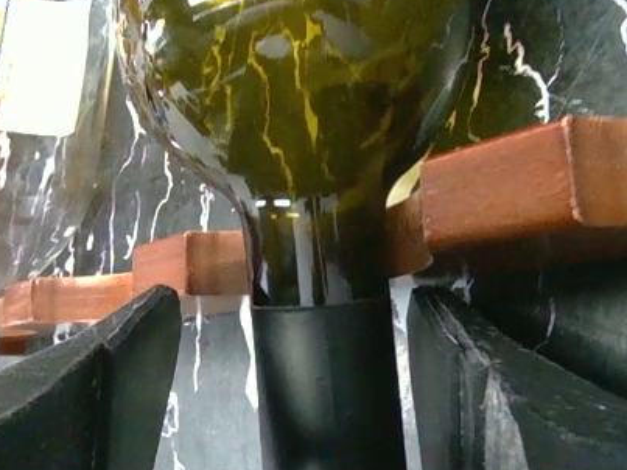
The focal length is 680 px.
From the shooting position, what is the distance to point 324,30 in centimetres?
11.0

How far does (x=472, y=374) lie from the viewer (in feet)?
0.307

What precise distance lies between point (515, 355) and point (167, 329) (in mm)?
72

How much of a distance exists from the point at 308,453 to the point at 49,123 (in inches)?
8.65

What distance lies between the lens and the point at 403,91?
118 mm

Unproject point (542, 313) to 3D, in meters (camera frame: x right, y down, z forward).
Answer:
(0.046, 0.016, 0.135)

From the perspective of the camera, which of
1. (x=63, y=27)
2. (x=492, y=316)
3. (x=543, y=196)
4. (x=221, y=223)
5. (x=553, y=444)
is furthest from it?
(x=63, y=27)

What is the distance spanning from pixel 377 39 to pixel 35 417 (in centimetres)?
7.7

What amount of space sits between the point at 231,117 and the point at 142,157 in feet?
0.550

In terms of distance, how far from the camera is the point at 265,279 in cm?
12.6

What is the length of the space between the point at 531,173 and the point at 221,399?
0.468ft

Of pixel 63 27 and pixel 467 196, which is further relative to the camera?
pixel 63 27

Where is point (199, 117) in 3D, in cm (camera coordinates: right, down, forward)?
(-2.0, -2.1, 11.9)

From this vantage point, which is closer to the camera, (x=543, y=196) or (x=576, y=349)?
(x=543, y=196)

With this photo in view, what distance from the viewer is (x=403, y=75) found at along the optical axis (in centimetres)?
11.7

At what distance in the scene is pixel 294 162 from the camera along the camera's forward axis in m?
0.118

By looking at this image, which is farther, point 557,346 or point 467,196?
point 557,346

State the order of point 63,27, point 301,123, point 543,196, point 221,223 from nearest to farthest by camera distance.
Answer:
point 543,196 → point 301,123 → point 221,223 → point 63,27

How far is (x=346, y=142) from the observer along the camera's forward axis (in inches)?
4.63

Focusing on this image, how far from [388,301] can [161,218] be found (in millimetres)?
147

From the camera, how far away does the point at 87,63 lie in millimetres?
298

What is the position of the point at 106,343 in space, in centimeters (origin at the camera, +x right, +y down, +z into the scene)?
(-3.2, 1.7, 10.6)

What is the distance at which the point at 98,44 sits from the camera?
30.0 centimetres
